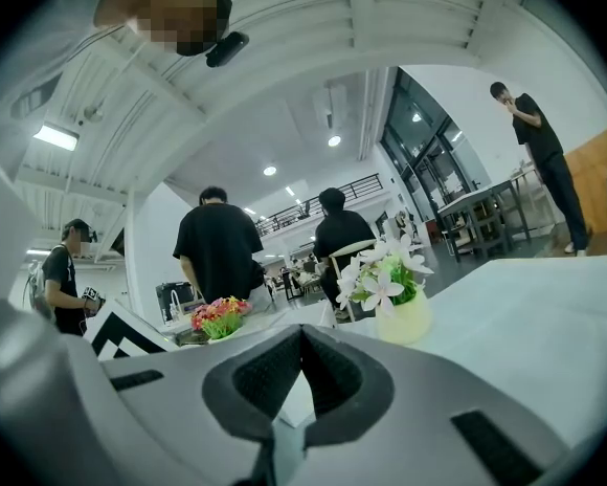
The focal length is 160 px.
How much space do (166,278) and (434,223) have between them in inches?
258.71

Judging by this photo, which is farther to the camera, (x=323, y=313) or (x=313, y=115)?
(x=313, y=115)

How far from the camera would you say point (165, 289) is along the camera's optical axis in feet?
5.771

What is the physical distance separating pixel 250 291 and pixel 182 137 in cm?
187.7

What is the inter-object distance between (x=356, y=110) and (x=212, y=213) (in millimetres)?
6223

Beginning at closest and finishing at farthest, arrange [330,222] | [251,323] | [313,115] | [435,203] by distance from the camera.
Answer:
[251,323] → [330,222] → [435,203] → [313,115]

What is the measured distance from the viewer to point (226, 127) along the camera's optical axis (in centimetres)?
143.3

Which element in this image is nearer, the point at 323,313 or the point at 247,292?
the point at 323,313

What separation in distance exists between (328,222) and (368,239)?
0.358 m

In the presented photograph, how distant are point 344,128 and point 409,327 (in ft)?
22.645

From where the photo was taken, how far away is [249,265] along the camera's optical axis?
0.895 metres

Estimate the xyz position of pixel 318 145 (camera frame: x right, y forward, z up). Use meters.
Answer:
(0.632, 5.936, 4.035)

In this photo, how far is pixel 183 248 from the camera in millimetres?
792

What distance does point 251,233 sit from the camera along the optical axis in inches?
39.71

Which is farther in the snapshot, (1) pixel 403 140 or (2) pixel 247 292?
(1) pixel 403 140

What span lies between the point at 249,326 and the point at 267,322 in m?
0.053

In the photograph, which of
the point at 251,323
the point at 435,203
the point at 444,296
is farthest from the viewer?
the point at 435,203

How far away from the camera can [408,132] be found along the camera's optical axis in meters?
3.726

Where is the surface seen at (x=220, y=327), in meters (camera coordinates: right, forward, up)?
(-0.239, 0.387, -0.241)

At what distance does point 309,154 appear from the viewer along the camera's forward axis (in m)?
6.317

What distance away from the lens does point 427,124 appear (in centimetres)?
285.0

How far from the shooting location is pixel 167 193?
2968mm

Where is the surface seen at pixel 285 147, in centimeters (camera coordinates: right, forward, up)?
(-70.3, 564.5, 375.1)
